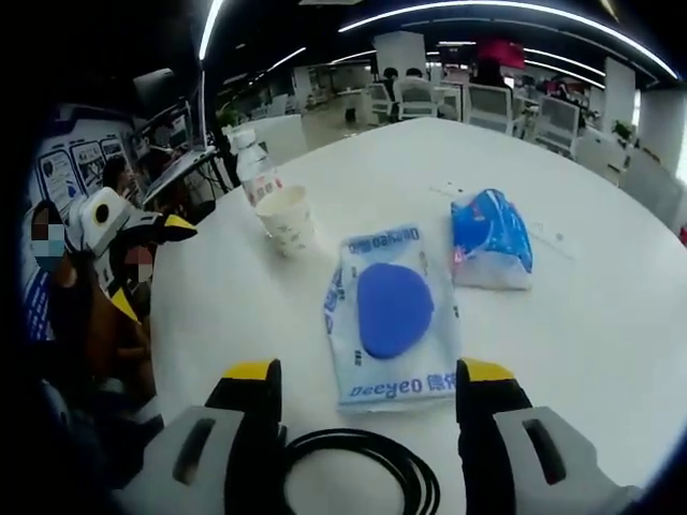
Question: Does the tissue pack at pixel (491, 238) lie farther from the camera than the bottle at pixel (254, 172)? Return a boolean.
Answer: false

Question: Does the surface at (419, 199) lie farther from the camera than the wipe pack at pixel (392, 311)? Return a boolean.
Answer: true

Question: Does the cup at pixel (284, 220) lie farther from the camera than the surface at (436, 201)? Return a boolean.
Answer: false

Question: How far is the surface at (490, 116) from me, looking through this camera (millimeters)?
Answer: 1715 mm

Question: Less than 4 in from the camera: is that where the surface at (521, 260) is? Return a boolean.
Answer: false

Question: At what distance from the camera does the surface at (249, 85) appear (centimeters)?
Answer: 333.9 cm

